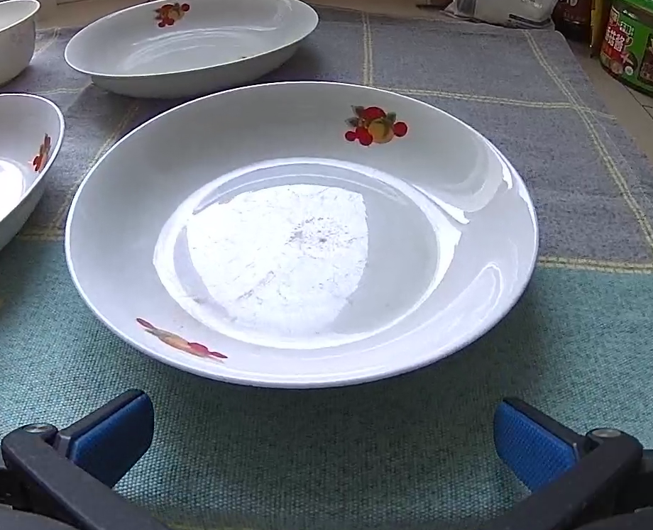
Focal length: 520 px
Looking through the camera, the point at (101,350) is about 7.0 inches away.
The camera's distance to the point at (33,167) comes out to 9.8 inches.
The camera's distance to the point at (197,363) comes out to 5.5 inches.
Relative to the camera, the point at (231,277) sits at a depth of 7.9 inches.
